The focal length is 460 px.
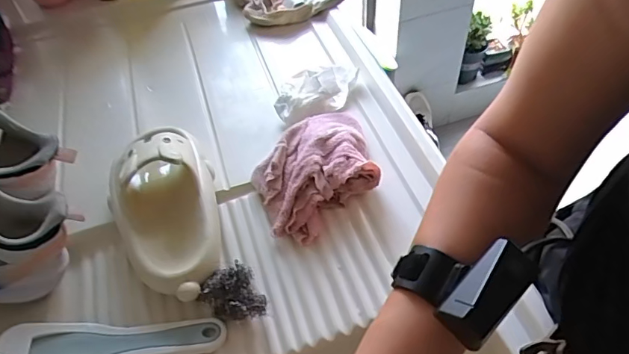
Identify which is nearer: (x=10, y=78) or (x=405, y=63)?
(x=10, y=78)

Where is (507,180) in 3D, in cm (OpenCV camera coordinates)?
(14.0, 0.2, 33.3)

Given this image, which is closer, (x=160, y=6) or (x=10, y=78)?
(x=10, y=78)

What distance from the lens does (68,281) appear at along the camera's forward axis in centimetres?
48.7

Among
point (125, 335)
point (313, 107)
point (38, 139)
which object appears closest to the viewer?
point (125, 335)

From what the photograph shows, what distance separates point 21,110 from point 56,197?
275mm

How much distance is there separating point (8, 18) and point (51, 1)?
5.70 inches

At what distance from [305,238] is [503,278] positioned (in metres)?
0.24

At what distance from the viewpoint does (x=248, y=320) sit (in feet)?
1.44

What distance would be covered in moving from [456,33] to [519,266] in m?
1.32

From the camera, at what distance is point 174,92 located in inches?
26.81

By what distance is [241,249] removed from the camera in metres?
0.50

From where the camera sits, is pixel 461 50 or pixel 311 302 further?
pixel 461 50

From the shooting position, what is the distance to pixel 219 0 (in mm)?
774

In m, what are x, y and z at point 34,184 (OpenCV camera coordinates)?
(-0.315, 0.008, 0.518)

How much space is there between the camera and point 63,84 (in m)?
0.67

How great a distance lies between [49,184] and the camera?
53.1 centimetres

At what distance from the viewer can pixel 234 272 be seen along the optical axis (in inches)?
17.33

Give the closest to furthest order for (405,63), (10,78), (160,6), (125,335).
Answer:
(125,335) → (10,78) → (160,6) → (405,63)

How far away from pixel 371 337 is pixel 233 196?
274mm

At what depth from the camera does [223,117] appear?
1.966 feet

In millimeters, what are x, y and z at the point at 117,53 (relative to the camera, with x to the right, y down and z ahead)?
(-297, -186, 693)

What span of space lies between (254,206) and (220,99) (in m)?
0.18
